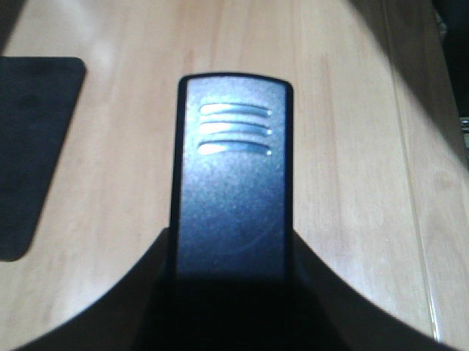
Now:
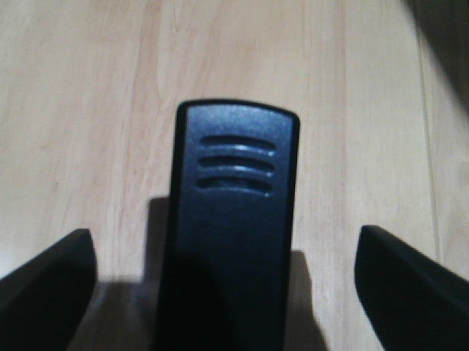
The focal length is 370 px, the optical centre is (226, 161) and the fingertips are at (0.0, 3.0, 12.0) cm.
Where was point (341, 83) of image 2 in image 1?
[331, 126]
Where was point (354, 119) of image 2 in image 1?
[343, 153]
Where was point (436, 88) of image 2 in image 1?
[411, 115]
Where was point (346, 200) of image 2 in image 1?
[342, 216]
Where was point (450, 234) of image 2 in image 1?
[429, 231]
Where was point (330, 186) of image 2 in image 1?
[329, 208]
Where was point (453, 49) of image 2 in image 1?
[424, 78]
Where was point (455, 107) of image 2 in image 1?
[428, 127]
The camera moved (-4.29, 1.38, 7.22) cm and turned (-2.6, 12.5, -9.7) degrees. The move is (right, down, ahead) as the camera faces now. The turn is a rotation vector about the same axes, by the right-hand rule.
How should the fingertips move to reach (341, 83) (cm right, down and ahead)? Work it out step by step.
Match in image 1: (331, 126)
Lens distortion: small
Without the rotation = (331, 126) rotated by (2.6, -12.5, 9.7) degrees = (254, 122)
Disparity in x = 254 - 341 = -87 px
Pixels from centre = 254 - 226 = 28 px
Depth = (focal length · move right - pixels from centre · move ahead) / disparity = (370 · (-4.29) - 28 · 7.22) / (-87) = (-1587.3 - 202.16) / (-87) = -1789.46 / (-87) = 20.6 cm
Right of the camera = (x - centre x) · depth / focal length = (341 - 226) · 20.6 / 370 = 6.4 cm
Down from the camera = (y - centre y) · depth / focal length = (83 - 161) · 20.6 / 370 = -4.3 cm
Offset = (right, down, depth) - fingertips = (6.4, -4.3, 20.6) - (0.0, 3.0, 12.0) = (6.4, -7.3, 8.6) cm
Between the fingers? no
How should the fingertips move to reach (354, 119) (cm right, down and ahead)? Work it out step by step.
Match in image 1: (343, 153)
Lens distortion: small
Without the rotation = (343, 153) rotated by (2.6, -12.5, 9.7) degrees = (260, 149)
Disparity in x = 260 - 354 = -94 px
Pixels from centre = 260 - 226 = 34 px
Depth = (focal length · move right - pixels from centre · move ahead) / disparity = (370 · (-4.29) - 34 · 7.22) / (-94) = (-1587.3 - 245.48) / (-94) = -1832.78 / (-94) = 19.5 cm
Right of the camera = (x - centre x) · depth / focal length = (354 - 226) · 19.5 / 370 = 6.7 cm
Down from the camera = (y - centre y) · depth / focal length = (119 - 161) · 19.5 / 370 = -2.2 cm
Offset = (right, down, depth) - fingertips = (6.7, -2.2, 19.5) - (0.0, 3.0, 12.0) = (6.7, -5.2, 7.5) cm
Between the fingers? no
